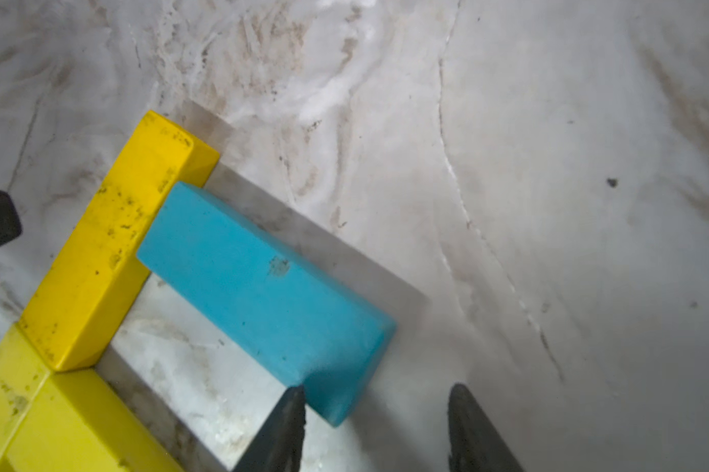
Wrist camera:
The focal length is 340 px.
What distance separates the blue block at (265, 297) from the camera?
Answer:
The depth is 10.4 cm.
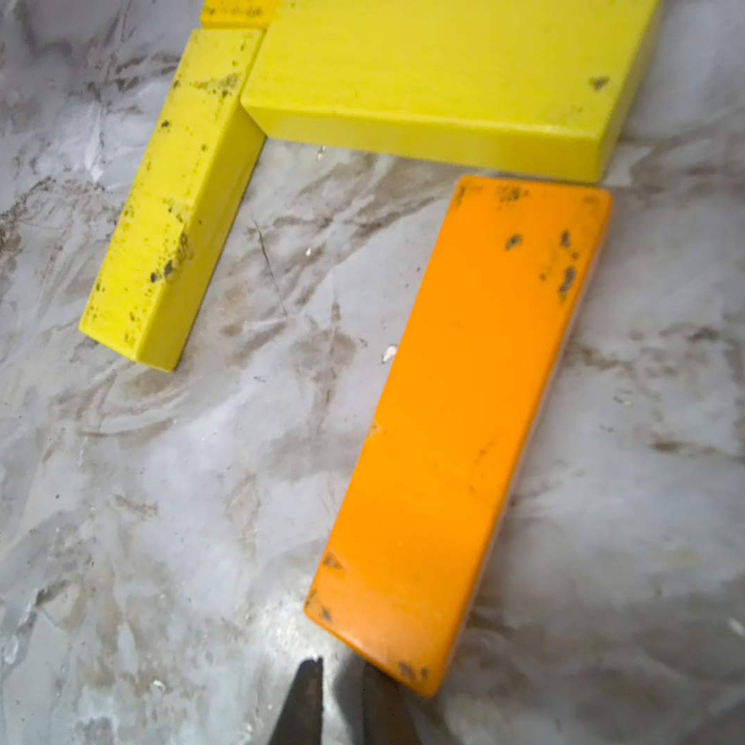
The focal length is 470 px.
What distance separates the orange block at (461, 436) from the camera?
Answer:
The depth is 8.4 cm.
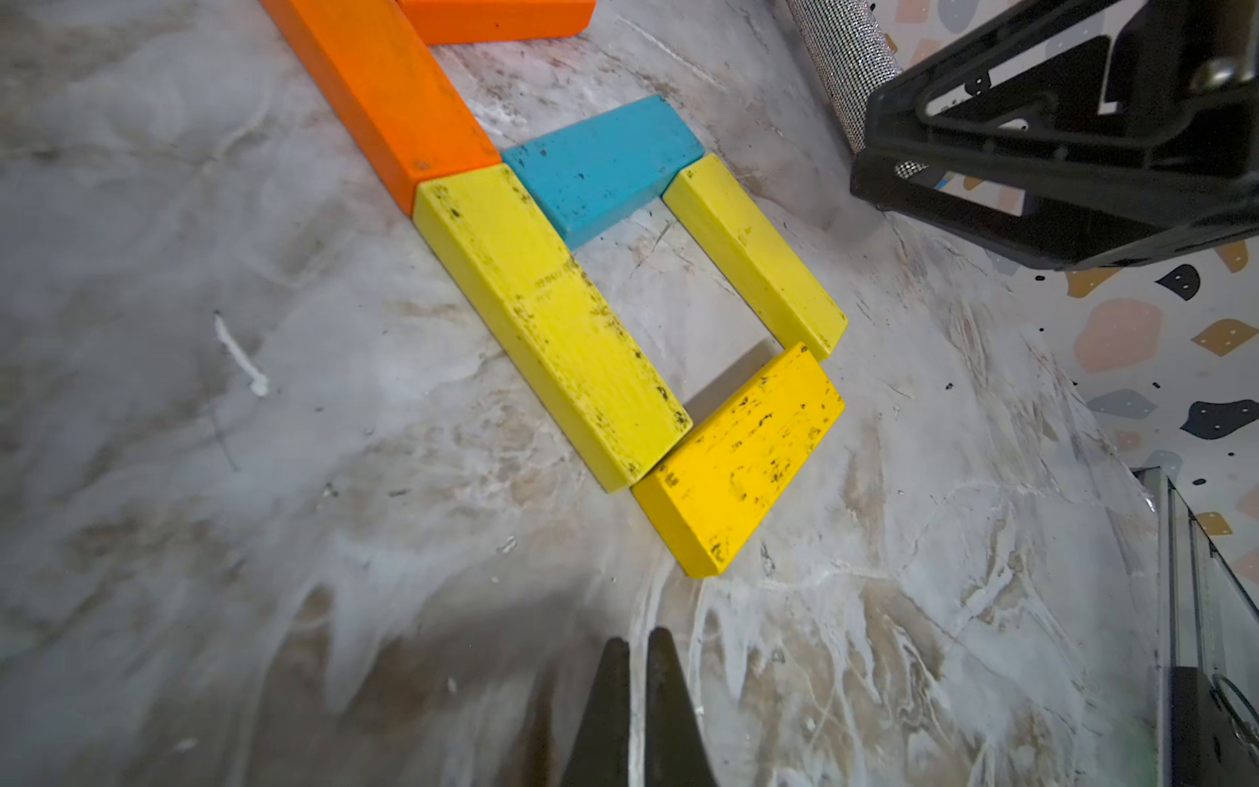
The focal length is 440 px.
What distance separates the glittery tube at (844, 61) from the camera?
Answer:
The depth is 28.6 cm.
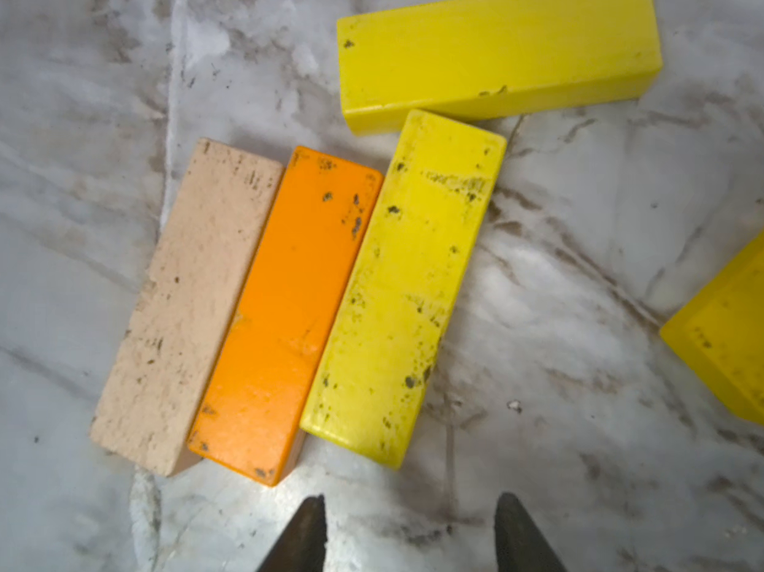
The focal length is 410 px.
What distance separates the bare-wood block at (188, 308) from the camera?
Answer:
The depth is 12.2 cm.
